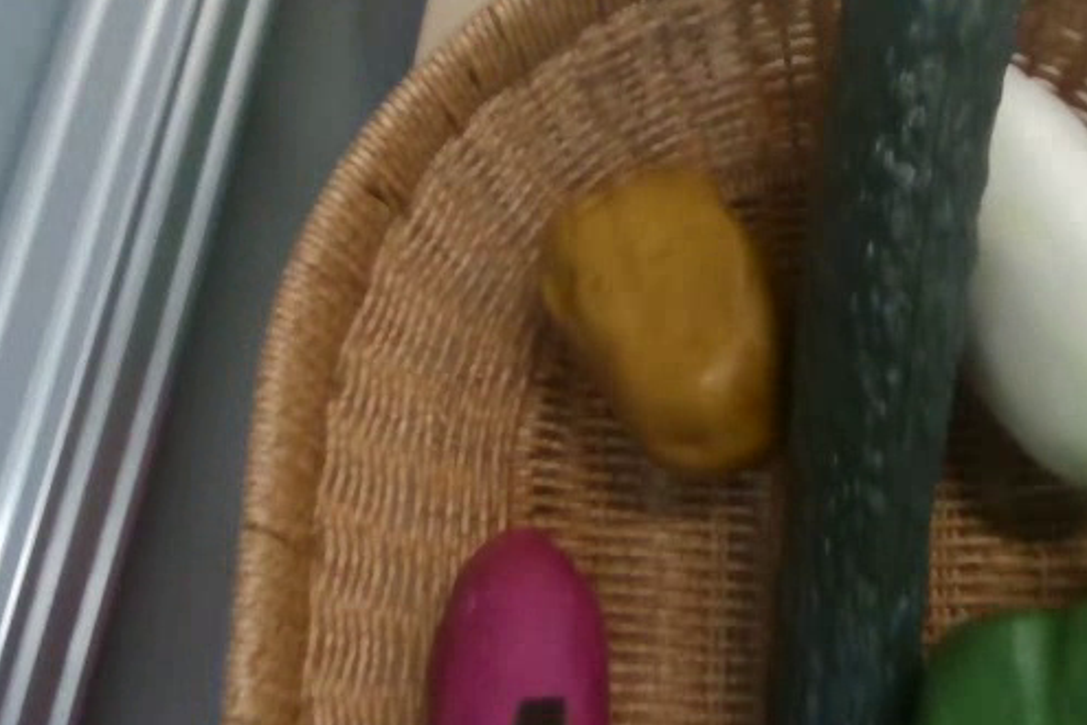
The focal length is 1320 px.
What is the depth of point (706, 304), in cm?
32.9
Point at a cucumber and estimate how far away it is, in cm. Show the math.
Pixel: (927, 40)
Edge pixels: (790, 444), (940, 465)
Span in pixels = √((940 - 790)² + (465 - 444)²) = 151 px
Physical span ≈ 3.4 cm
Depth = focal length × physical span / span in pixels = 1320 × 3.4 / 151 = 29.7 cm
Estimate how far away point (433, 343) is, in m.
0.372
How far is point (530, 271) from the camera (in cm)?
38.1
